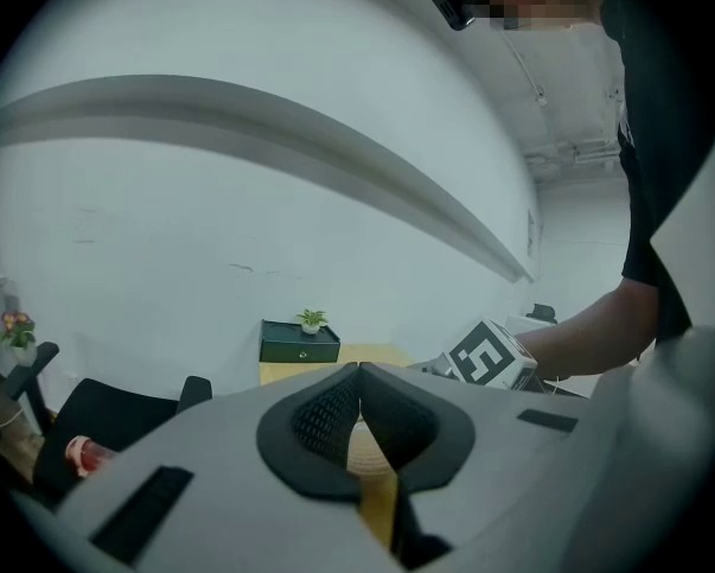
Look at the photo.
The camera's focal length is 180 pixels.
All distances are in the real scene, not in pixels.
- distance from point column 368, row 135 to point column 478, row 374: 26.2 in
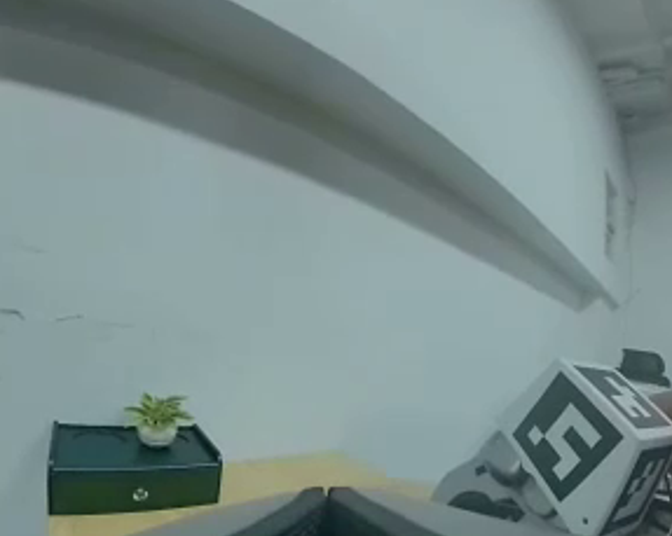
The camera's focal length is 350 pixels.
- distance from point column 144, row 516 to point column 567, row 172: 71.5 in
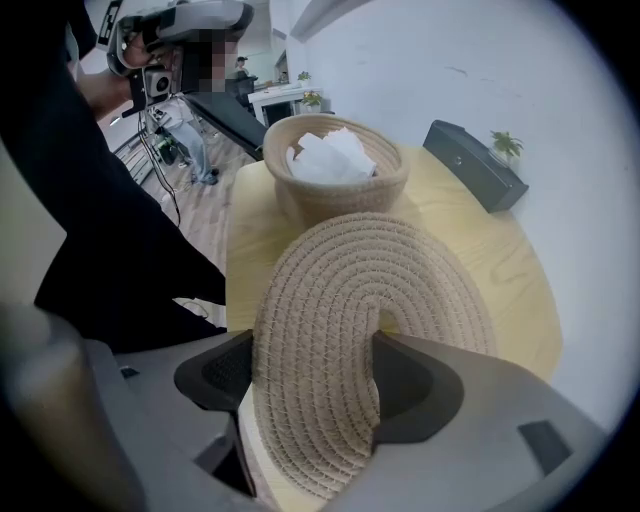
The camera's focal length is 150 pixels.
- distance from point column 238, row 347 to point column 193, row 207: 72.7 in
